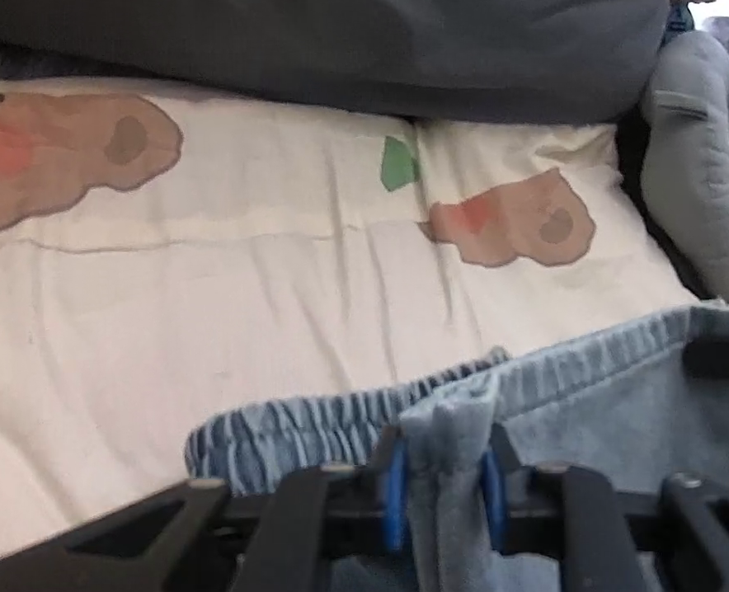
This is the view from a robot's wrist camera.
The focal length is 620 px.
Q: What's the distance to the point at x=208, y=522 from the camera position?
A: Approximately 0.086 meters
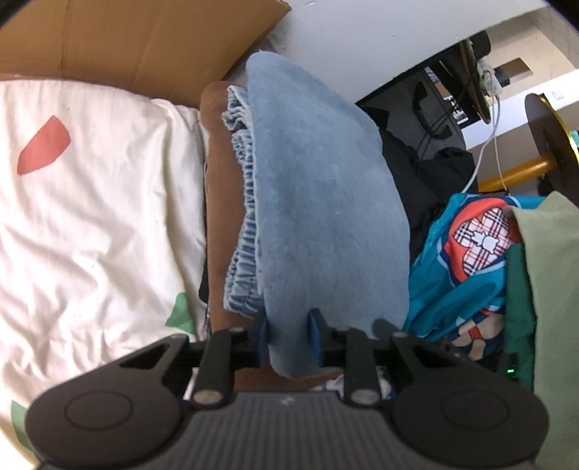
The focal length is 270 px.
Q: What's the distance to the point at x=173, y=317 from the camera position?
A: Approximately 0.240 meters
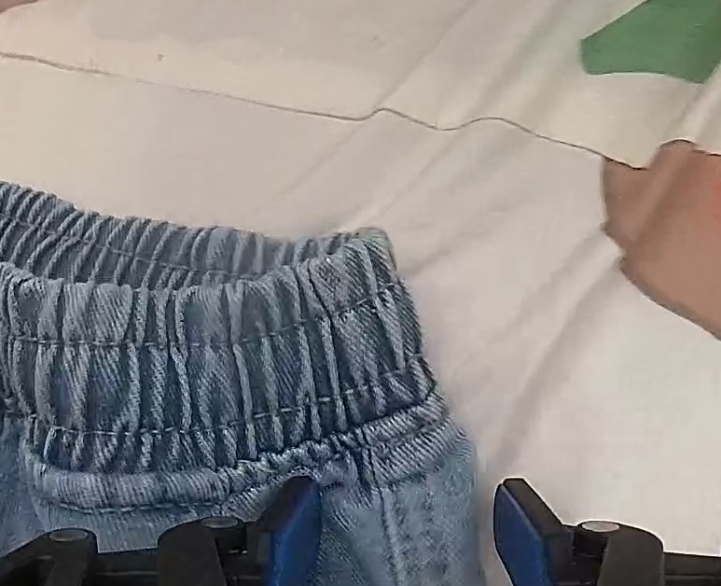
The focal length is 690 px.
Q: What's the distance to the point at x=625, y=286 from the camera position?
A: Approximately 0.163 meters
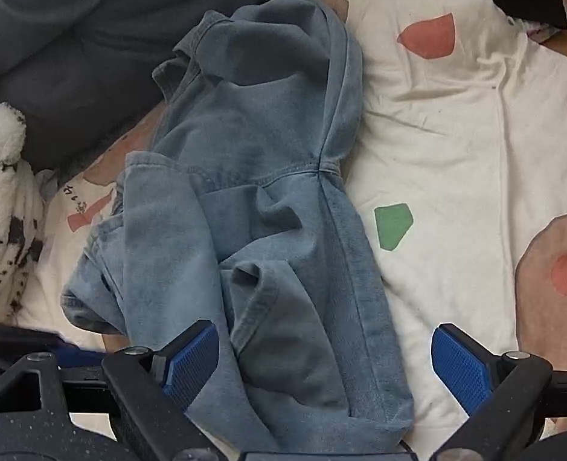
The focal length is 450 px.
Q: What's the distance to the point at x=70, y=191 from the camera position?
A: Approximately 0.690 meters
